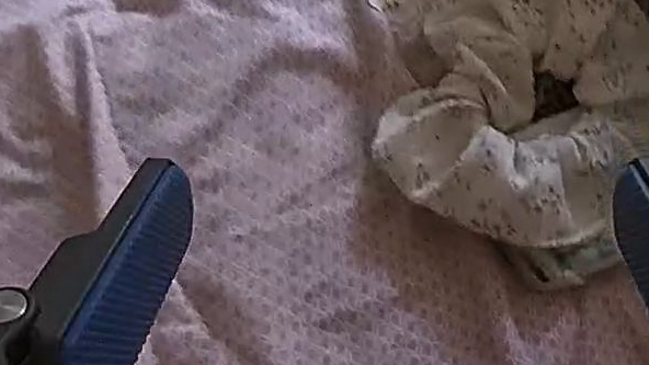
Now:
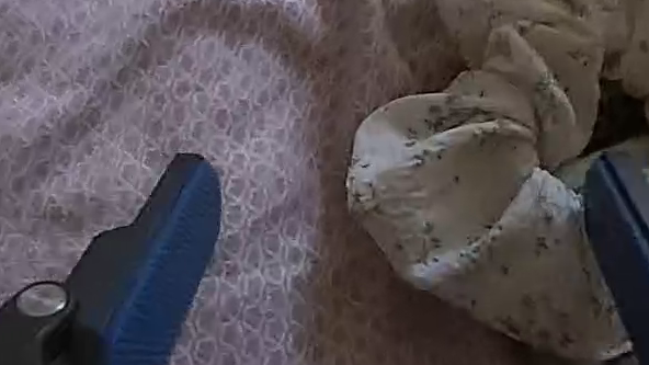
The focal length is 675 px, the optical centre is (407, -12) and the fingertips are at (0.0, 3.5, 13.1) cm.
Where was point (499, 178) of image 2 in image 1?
[464, 135]
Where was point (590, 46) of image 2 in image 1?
[515, 49]
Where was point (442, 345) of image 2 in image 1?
[444, 246]
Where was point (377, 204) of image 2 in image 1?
[389, 155]
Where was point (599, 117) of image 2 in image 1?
[543, 96]
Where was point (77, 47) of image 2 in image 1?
[206, 88]
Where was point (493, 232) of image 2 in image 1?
[457, 164]
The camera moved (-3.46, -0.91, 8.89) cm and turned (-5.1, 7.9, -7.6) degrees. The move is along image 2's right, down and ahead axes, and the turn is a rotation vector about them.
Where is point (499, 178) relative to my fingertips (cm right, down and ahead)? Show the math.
Same point in image 1: (464, 135)
Lens distortion: small
Without the rotation = (464, 135) rotated by (5.1, -7.9, 7.6) degrees = (355, 73)
Parallax in x = 355 − 499 = -144 px
Pixels from centre = 355 − 407 = -52 px
Depth = (focal length × move right − pixels from centre × move ahead) ÷ parallax = (675 × (-3.46) − (-52) × 8.89) ÷ (-144) = (-2335.5 − (-462.28)) ÷ (-144) = -1873.22 ÷ (-144) = 13.0 cm
Right of the camera = (x − centre x) × depth ÷ focal length = (499 − 407) × 13.0 ÷ 675 = 1.8 cm
Down from the camera = (y − centre y) × depth ÷ focal length = (178 − (-12)) × 13.0 ÷ 675 = 3.7 cm
Offset = (right, down, depth) − fingertips = (1.8, 3.7, 13.0) − (0.0, 3.5, 13.1) = (1.8, 0.2, -0.1) cm
Is that point where the fingertips would close? yes
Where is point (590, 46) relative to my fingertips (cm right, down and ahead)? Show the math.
Same point in image 1: (515, 49)
Lens distortion: small
Without the rotation = (515, 49) rotated by (5.1, -7.9, 7.6) degrees = (416, -4)
Parallax in x = 416 − 590 = -174 px
Pixels from centre = 416 − 407 = 9 px
Depth = (focal length × move right − pixels from centre × move ahead) ÷ parallax = (675 × (-3.46) − 9 × 8.89) ÷ (-174) = (-2335.5 − 80.01) ÷ (-174) = -2415.51 ÷ (-174) = 13.9 cm
Right of the camera = (x − centre x) × depth ÷ focal length = (590 − 407) × 13.9 ÷ 675 = 3.8 cm
Down from the camera = (y − centre y) × depth ÷ focal length = (46 − (-12)) × 13.9 ÷ 675 = 1.2 cm
Offset = (right, down, depth) − fingertips = (3.8, 1.2, 13.9) − (0.0, 3.5, 13.1) = (3.8, -2.3, 0.8) cm
Is that point where the fingertips would close? no
